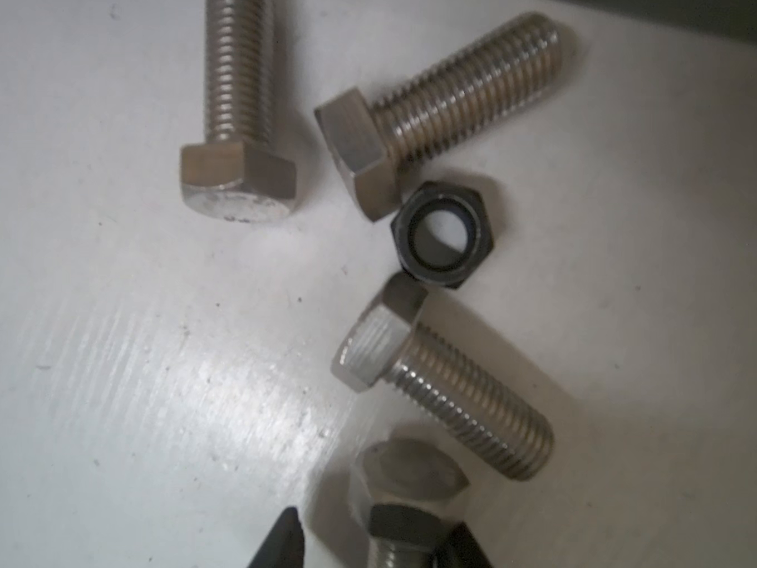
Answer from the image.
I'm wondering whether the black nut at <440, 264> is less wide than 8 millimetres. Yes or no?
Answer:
no
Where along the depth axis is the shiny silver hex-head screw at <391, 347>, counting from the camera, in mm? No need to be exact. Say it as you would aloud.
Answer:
seventy-four millimetres
